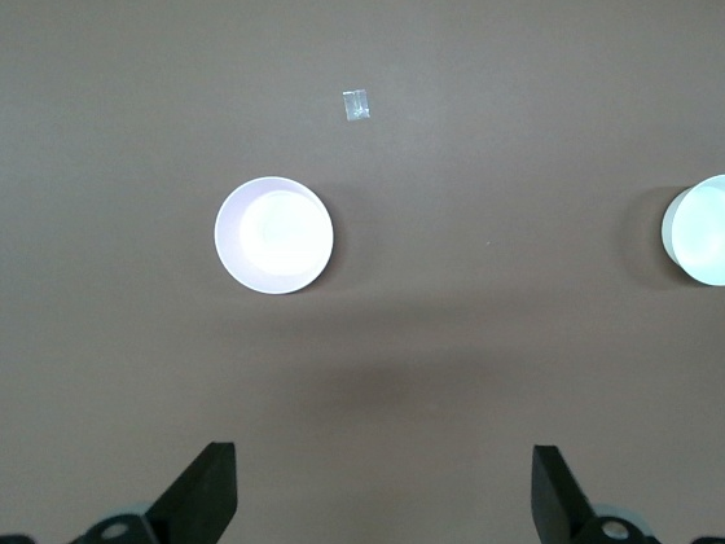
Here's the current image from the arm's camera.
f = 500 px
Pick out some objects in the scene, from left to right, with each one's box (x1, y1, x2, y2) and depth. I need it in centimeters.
- white bowl: [215, 177, 334, 294]; 55.4 cm
- clear tape piece: [343, 89, 370, 122]; 53.9 cm

